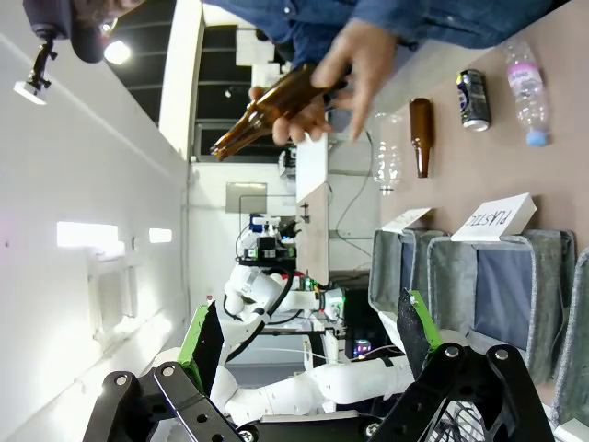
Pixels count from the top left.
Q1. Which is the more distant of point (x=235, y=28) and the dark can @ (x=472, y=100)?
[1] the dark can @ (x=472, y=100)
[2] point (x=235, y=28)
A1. 2

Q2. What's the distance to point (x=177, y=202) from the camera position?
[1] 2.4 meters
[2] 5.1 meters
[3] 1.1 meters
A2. 2

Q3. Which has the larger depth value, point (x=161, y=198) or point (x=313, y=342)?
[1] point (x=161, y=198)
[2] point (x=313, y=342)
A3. 1

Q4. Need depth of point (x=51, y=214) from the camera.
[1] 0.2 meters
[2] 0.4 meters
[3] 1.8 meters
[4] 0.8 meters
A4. 3

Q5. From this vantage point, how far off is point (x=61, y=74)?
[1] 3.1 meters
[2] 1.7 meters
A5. 2

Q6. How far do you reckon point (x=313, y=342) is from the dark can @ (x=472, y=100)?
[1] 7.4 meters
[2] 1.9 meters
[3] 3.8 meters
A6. 2

